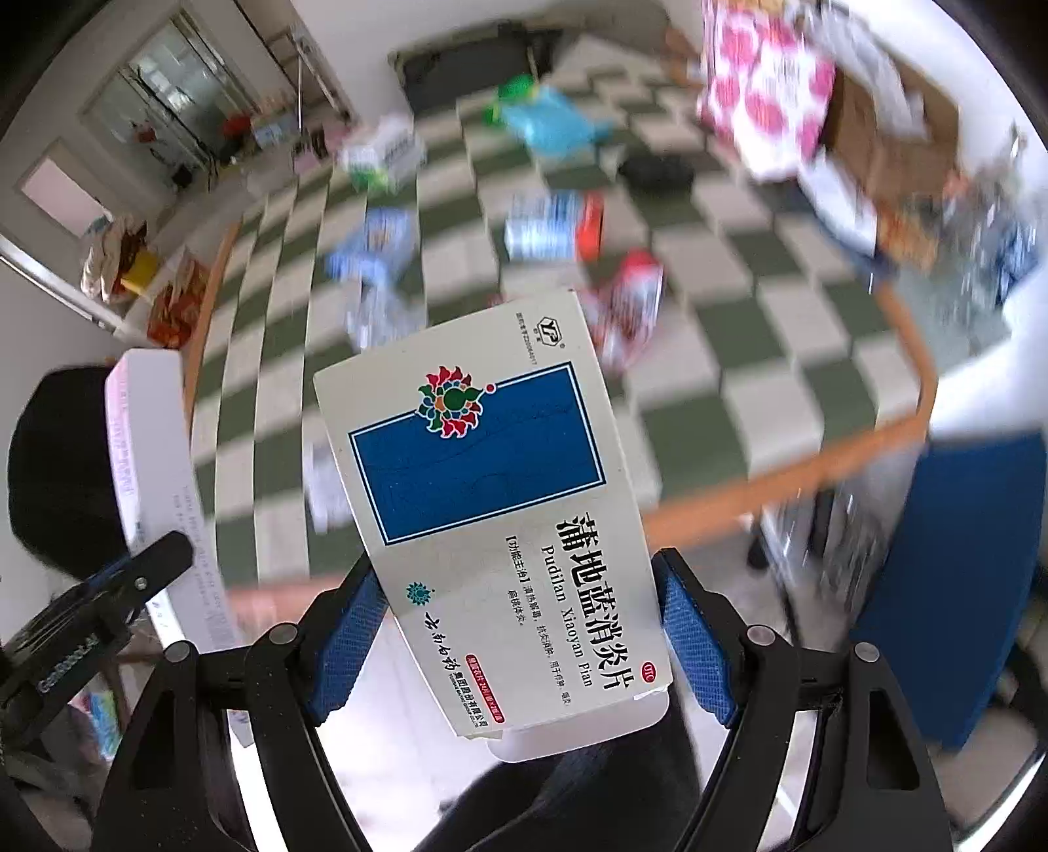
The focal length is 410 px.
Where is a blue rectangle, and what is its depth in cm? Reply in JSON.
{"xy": [529, 451], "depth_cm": 9.8}
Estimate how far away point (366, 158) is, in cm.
39.5
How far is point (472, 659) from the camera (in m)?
0.102
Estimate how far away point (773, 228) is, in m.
0.311
